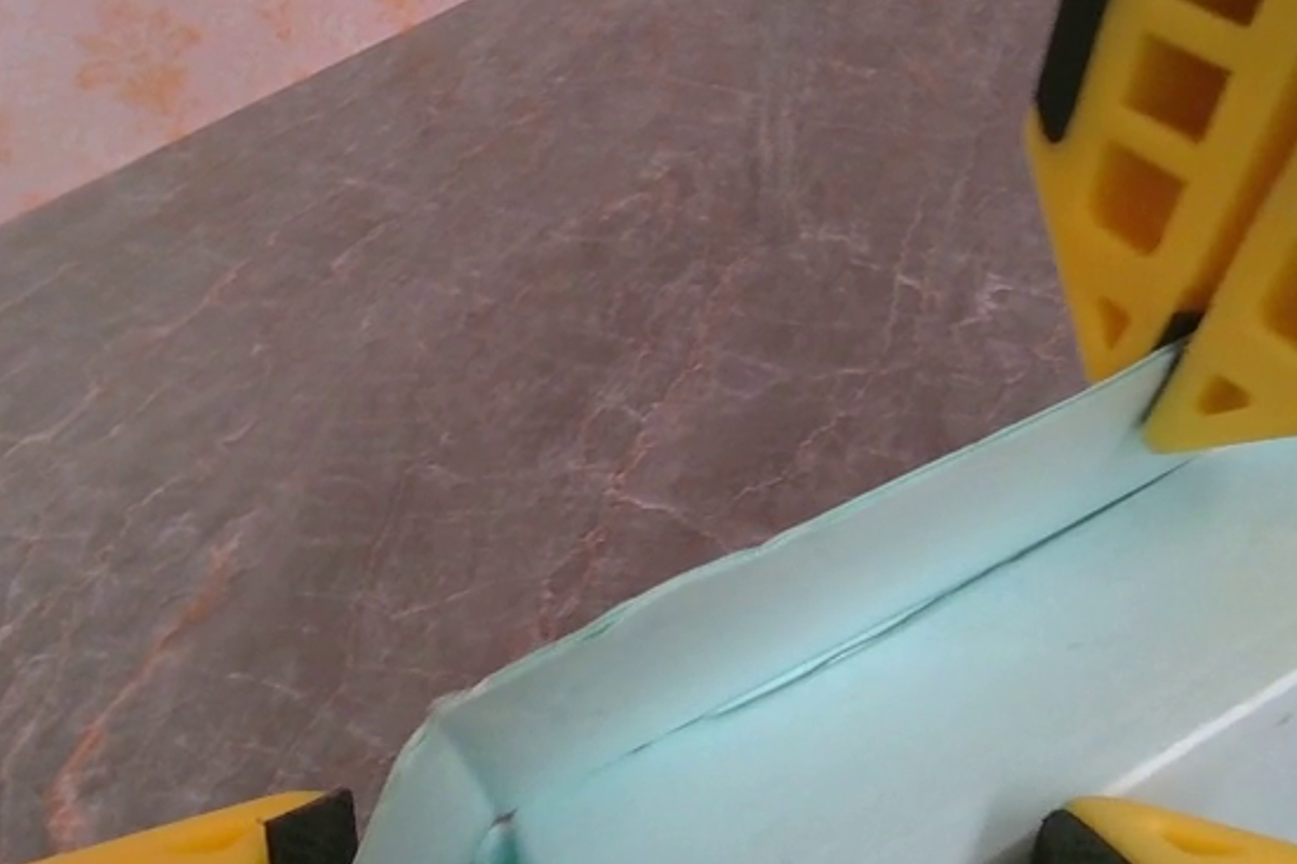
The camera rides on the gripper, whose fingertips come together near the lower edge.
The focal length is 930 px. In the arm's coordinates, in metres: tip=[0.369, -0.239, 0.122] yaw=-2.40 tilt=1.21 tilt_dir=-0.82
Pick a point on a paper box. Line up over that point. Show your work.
Paper box: pixel (737, 815)
Spot straight below the gripper: (700, 852)
Gap right in the image ≈ 0.004 m
Gap up in the image ≈ 0.004 m
Image right, in the arm's axes = (cos(yaw), sin(yaw)) = (cos(-2.40), sin(-2.40)) = (-0.737, -0.675)
Image up, in the arm's axes = (-sin(yaw), cos(yaw)) = (0.675, -0.737)
Move = gap right × image right + gap up × image up = 0.004 × (-0.737, -0.675) + 0.004 × (0.675, -0.737) = (0.000, -0.006) m
Goal = tip + move = (0.369, -0.239) + (0.000, -0.006) = (0.369, -0.245) m
Distance to move = √(0.000² + (-0.006)²) = 0.006 m
Lined up already (within 0.02 m)? 0.006 < 0.02, so yes
